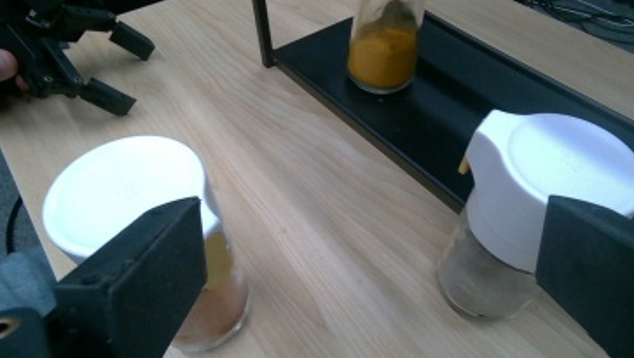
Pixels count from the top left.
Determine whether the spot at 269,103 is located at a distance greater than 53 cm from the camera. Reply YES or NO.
NO.
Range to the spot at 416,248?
27 cm or so.
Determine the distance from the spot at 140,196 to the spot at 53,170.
About 24 cm, straight-line.
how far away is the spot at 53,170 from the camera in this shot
About 33 cm.
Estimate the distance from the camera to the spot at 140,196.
Maybe 15 cm.
